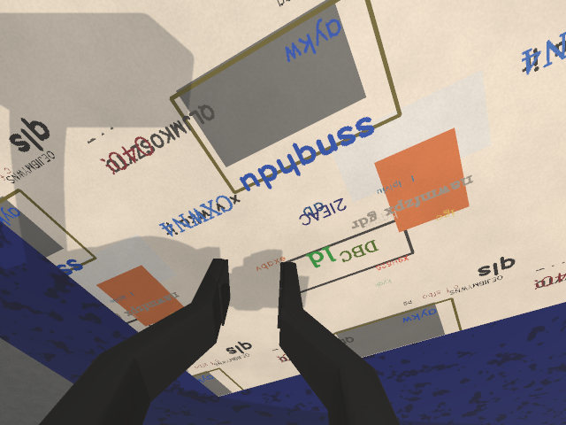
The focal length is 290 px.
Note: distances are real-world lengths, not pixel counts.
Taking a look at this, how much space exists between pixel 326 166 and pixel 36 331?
17.5cm

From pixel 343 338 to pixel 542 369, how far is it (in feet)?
0.42

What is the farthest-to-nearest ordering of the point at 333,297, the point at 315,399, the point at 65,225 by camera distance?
the point at 315,399, the point at 333,297, the point at 65,225

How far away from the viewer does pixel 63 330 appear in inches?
6.01

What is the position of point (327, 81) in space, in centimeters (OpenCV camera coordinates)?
(1.4, -4.0, 8.8)

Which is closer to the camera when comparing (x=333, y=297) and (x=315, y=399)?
(x=333, y=297)

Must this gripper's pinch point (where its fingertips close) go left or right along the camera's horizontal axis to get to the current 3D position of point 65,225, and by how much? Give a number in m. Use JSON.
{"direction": "left", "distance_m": 0.076}

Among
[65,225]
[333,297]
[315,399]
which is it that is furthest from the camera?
[315,399]

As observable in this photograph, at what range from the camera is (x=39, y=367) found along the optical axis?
1481 millimetres

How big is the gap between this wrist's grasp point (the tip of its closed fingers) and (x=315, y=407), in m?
0.14

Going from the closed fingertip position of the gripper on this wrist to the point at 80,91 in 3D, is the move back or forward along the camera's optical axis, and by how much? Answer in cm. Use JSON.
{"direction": "back", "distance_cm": 2.8}

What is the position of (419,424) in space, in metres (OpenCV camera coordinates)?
(0.101, 0.156, 0.211)

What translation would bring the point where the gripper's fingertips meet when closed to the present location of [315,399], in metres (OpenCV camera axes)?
(0.033, 0.097, 0.074)

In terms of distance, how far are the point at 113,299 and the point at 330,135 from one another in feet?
0.42

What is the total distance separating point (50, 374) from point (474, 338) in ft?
6.74

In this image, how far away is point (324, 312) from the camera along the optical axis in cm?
14.5

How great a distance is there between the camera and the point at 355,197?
0.358ft

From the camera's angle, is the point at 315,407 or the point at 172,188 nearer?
the point at 172,188

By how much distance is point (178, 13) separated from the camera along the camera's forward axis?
0.258 ft

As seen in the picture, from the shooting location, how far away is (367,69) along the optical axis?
0.09 meters

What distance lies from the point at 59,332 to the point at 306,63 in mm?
180

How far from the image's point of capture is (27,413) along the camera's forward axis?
5.737ft

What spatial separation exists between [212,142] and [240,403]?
0.18 meters

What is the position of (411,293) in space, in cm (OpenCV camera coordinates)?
(6.2, 3.9, 13.7)

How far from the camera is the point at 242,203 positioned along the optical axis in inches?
4.35

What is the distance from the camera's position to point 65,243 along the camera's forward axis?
121 mm
